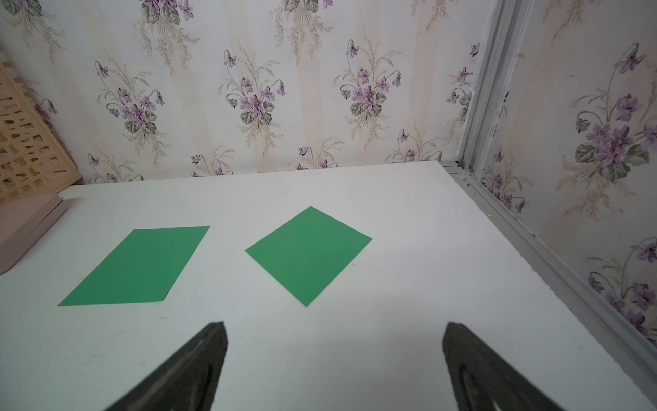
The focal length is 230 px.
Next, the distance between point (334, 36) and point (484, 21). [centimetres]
Around 26.9 centimetres, point to point.
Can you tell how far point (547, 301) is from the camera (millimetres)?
Looks like 227 millimetres.
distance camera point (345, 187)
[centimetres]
Depth: 42.1 centimetres.
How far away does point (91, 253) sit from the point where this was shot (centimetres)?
About 31.9 centimetres.
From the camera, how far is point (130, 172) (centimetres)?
Point (130, 172) sits about 50.6 centimetres away.
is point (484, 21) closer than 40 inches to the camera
Yes.
